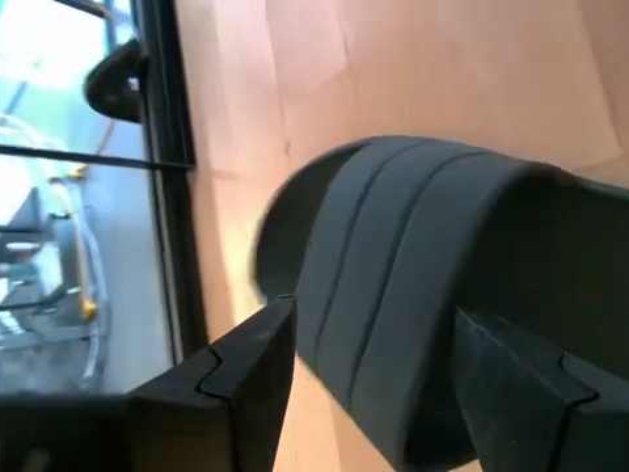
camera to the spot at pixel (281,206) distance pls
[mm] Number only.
191
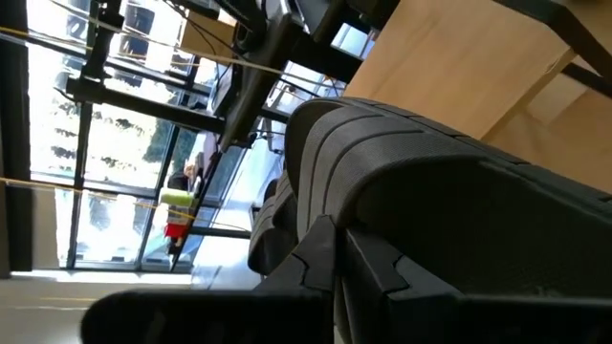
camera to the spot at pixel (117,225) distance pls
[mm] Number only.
3902
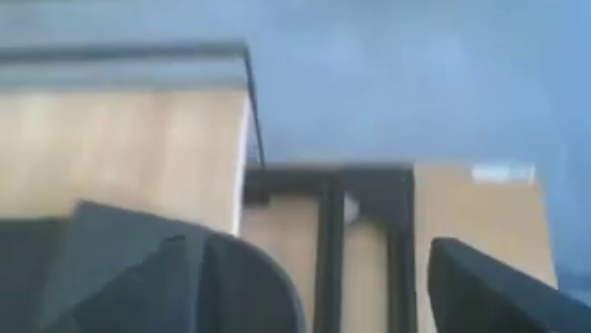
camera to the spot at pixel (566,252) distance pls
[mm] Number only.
1367
